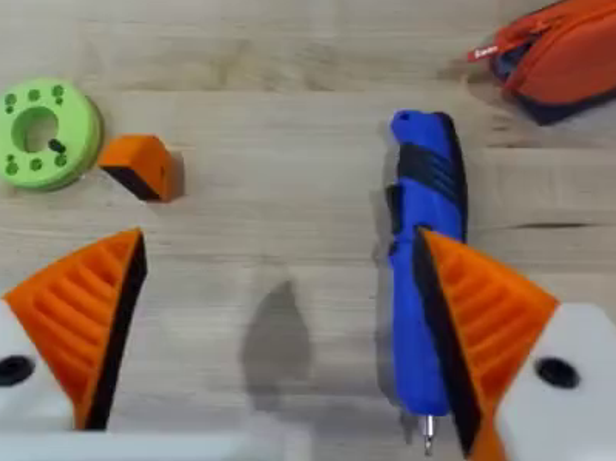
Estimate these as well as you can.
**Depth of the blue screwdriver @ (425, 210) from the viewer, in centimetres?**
~38 cm

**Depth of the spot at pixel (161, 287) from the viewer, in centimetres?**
~41 cm

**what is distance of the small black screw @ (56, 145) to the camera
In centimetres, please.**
~41 cm

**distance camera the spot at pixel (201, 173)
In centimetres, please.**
~43 cm

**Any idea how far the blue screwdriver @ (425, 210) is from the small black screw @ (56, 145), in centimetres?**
~27 cm

